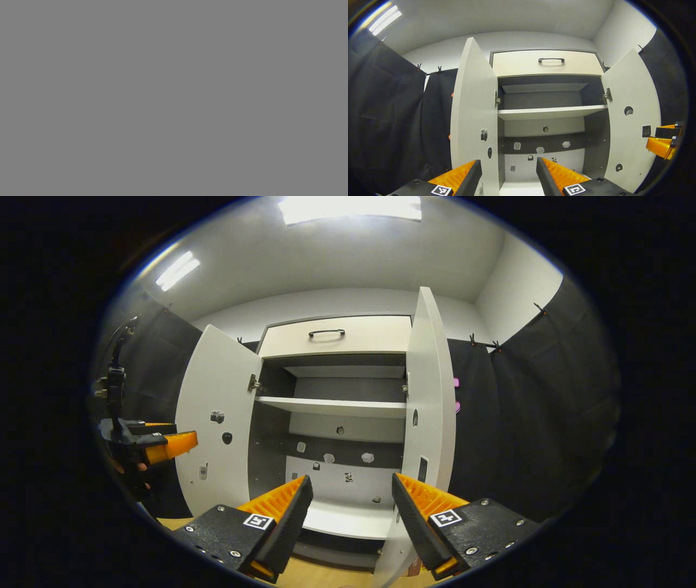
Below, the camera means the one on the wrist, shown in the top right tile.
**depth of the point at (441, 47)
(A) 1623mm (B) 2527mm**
(A) 1623mm

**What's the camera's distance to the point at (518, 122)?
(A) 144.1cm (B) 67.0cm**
(B) 67.0cm

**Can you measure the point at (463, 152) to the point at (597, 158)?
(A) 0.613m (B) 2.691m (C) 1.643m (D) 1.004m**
(A) 0.613m

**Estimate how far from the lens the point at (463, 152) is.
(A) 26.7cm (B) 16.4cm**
(B) 16.4cm

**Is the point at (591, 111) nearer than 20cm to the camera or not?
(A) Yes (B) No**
(B) No

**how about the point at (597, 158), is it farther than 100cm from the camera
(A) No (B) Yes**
(A) No

